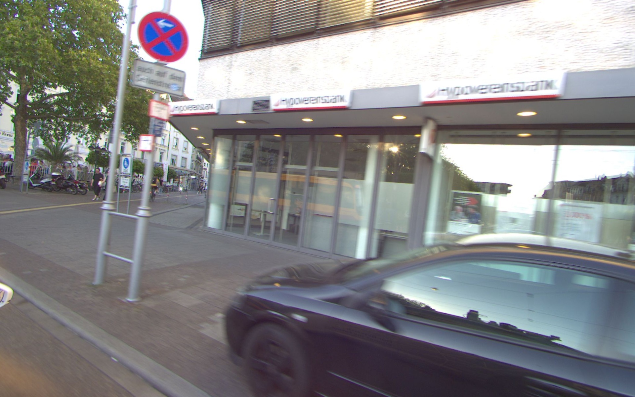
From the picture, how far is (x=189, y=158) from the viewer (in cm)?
7956

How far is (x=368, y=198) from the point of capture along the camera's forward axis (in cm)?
738

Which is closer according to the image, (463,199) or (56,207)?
(463,199)

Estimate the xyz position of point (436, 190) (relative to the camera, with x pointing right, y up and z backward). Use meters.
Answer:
(2.44, 0.35, -6.79)

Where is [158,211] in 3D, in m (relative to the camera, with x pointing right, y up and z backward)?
(-7.96, -0.18, -16.22)

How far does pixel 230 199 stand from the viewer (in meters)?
11.8

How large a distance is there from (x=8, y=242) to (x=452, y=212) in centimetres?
888

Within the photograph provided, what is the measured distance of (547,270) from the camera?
1691 millimetres

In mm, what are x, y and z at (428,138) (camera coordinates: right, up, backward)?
(2017, 1214, -6006)

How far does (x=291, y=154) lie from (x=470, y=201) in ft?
25.7

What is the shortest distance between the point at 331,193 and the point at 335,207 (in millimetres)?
489

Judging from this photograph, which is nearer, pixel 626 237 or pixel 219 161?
pixel 626 237

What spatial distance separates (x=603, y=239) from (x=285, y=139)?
23.2 feet

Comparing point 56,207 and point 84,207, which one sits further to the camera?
point 84,207

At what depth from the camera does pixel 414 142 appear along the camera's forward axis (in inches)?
323

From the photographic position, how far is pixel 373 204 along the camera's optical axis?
283 inches

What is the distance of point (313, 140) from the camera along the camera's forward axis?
8.08 metres

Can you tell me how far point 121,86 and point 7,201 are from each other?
13.1 m

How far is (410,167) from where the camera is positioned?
12648 mm

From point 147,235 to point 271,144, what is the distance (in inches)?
302

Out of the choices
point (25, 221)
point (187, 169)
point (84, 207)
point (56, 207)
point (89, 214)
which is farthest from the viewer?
point (187, 169)

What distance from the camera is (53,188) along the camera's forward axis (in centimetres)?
1960

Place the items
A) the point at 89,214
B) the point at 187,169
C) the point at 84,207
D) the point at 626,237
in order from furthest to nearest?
1. the point at 187,169
2. the point at 84,207
3. the point at 89,214
4. the point at 626,237
